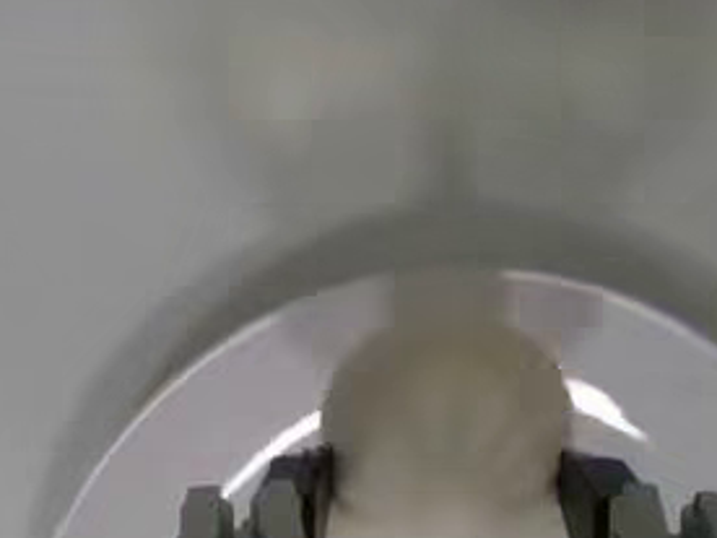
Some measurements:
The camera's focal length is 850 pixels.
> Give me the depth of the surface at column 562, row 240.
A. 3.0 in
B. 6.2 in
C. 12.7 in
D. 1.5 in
C
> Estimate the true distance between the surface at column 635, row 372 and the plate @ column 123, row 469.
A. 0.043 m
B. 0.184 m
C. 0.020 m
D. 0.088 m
B
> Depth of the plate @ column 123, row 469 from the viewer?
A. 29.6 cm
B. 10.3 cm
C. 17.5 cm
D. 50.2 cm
A
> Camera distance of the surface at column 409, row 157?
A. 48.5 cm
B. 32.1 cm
B
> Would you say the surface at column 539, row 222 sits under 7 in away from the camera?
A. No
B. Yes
A
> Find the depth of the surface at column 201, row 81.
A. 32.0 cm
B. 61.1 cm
A
